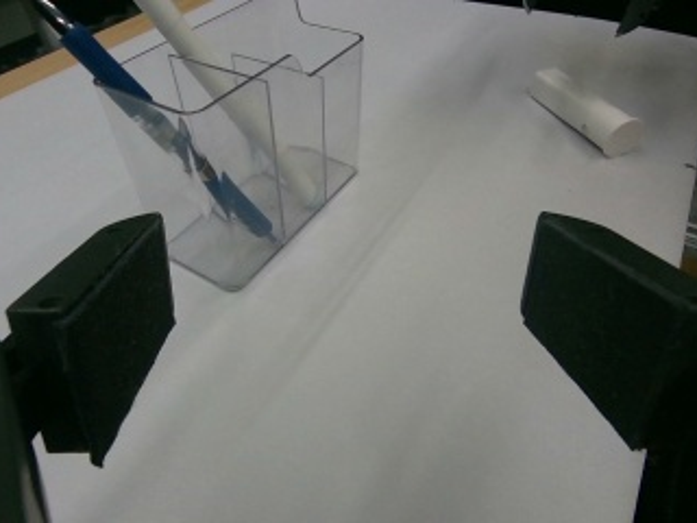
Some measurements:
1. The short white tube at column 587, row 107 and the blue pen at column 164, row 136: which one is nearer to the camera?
blue pen
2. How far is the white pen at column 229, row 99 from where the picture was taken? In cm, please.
18.1
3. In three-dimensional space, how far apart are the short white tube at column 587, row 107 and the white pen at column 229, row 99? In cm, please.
25.6
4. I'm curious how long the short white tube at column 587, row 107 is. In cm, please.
9.0
